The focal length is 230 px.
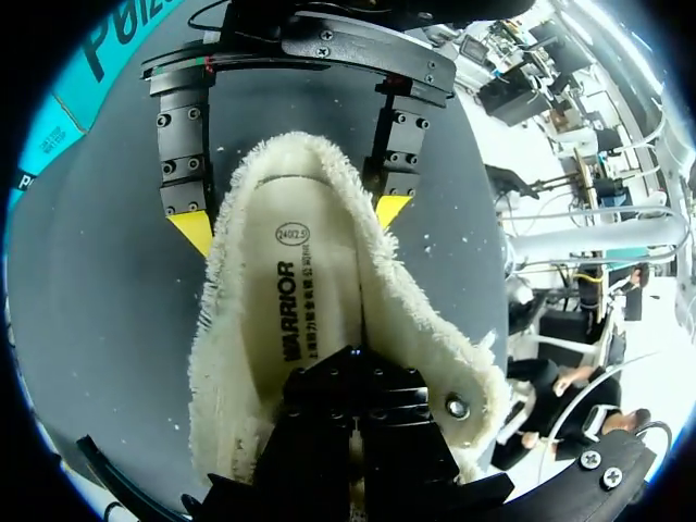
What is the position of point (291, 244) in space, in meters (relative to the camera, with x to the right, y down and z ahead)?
(-0.031, -0.011, 0.110)

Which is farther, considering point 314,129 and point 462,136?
point 462,136

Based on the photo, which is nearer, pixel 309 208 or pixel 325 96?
pixel 309 208

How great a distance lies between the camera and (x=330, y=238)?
11.5 centimetres

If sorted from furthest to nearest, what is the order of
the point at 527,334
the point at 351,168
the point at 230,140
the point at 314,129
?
the point at 527,334
the point at 314,129
the point at 230,140
the point at 351,168

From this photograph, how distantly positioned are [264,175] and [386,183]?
0.058 meters

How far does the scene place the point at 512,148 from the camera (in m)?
1.610

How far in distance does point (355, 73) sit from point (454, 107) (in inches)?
5.15

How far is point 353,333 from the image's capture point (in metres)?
0.118

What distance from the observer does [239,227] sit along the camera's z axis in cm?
7.8

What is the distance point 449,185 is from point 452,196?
0.035 ft

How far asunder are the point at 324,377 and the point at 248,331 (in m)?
0.044

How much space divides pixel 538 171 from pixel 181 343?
2.953 meters

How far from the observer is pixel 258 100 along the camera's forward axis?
4.89 inches

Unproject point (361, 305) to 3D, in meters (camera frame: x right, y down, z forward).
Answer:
(0.004, 0.019, 0.117)

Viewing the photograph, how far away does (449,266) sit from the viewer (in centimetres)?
18.1

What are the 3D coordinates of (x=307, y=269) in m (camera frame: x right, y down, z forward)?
(-0.023, 0.001, 0.112)

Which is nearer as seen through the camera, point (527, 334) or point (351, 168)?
point (351, 168)

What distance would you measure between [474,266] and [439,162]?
0.102 metres

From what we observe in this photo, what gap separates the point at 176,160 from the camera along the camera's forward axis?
0.061 metres

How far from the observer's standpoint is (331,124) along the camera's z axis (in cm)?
14.6

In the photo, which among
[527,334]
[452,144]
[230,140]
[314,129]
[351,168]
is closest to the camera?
[351,168]

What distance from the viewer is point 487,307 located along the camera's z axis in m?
0.202
